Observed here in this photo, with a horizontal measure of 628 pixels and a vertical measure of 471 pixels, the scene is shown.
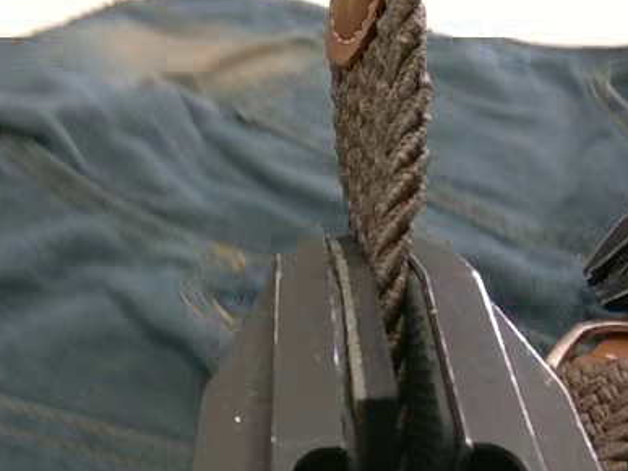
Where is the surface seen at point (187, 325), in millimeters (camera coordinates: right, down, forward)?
(-42, 29, 209)

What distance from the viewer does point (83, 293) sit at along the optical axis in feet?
0.73

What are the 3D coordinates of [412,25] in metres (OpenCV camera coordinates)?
(0.011, -0.024, 0.074)

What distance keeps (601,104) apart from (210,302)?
0.23 meters

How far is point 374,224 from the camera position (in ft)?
0.25

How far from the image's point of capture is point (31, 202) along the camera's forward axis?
26.4 cm

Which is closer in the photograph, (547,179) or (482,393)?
(482,393)

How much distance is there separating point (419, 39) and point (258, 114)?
0.882 feet

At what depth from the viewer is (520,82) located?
0.35m

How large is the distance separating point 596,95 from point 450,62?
0.275ft

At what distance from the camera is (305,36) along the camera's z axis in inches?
16.35

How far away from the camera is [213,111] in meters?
0.34

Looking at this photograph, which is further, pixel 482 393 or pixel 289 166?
pixel 289 166

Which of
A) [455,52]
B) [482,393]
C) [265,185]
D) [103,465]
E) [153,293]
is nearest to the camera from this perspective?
[482,393]

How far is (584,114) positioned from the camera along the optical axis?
0.32 m

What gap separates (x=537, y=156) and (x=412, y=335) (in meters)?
0.25

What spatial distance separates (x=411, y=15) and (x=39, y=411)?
0.16m

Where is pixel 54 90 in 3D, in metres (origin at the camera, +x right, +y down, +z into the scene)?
(-0.144, -0.081, 0.355)

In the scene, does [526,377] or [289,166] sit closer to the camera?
[526,377]

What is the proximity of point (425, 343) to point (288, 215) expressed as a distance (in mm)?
196

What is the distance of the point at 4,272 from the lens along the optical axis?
229 millimetres

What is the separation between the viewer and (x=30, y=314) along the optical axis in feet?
0.71

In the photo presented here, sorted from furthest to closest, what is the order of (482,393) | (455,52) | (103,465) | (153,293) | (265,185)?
(455,52) > (265,185) > (153,293) > (103,465) > (482,393)
